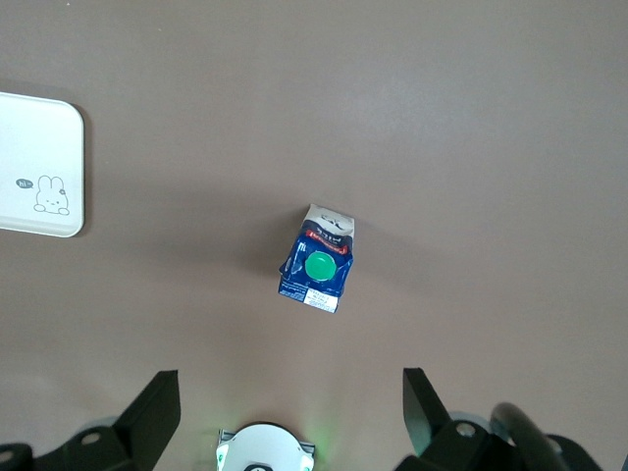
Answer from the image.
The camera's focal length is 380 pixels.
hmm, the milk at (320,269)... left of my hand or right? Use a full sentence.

To reach the milk at (320,269), the hand has to go right.

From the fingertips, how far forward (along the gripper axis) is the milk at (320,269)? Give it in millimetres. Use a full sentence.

Along the gripper's pointing direction, the milk at (320,269) lies ahead of the fingertips by 266 mm.

